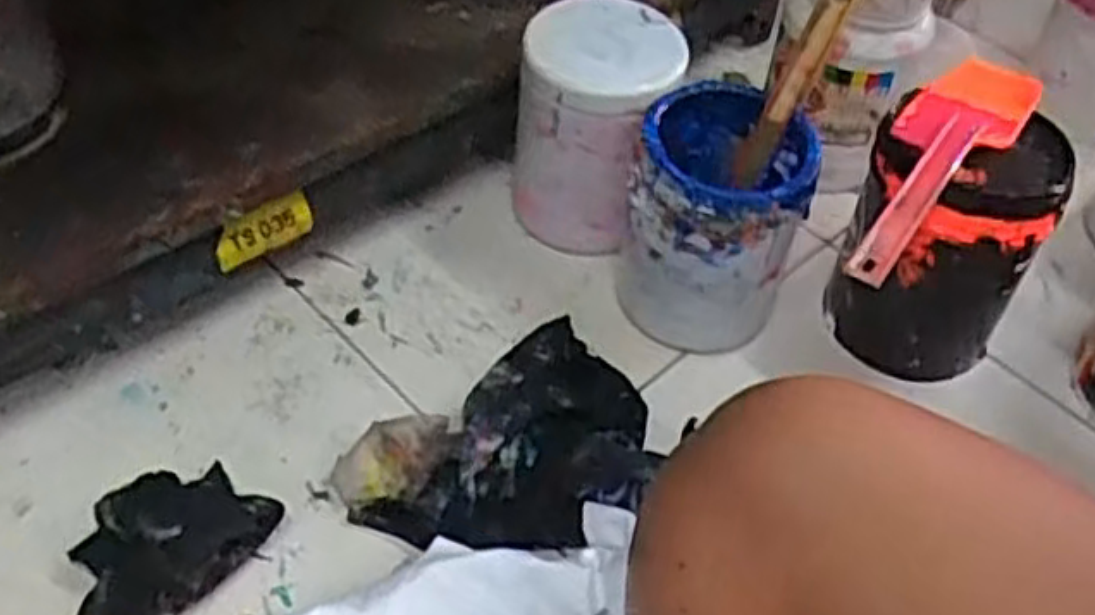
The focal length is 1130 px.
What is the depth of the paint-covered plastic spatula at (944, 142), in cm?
60.0
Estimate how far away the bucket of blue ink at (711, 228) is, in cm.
68.3
